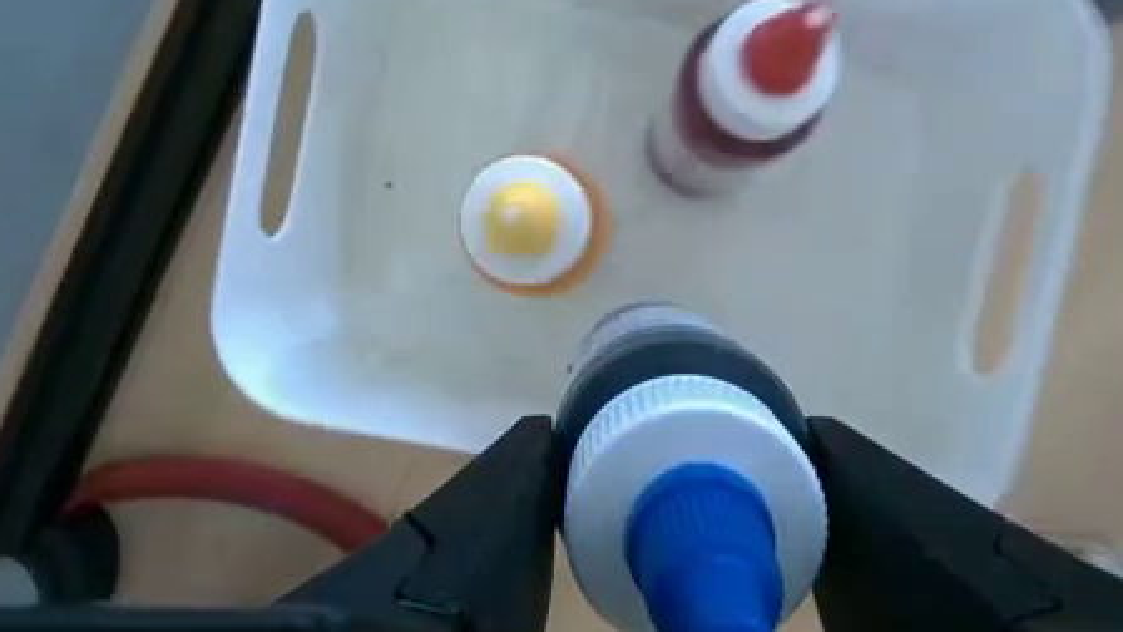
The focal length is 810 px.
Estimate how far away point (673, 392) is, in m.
0.086
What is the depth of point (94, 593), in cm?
25.4
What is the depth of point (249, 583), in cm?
27.1
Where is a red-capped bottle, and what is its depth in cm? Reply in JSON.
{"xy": [748, 84], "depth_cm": 16.5}
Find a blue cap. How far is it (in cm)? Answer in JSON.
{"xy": [693, 517], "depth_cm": 7.4}
